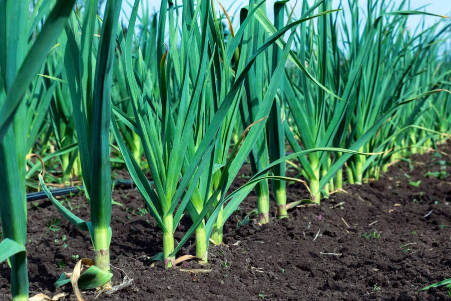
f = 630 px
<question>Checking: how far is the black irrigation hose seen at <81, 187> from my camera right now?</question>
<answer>Looks like 184 centimeters.</answer>
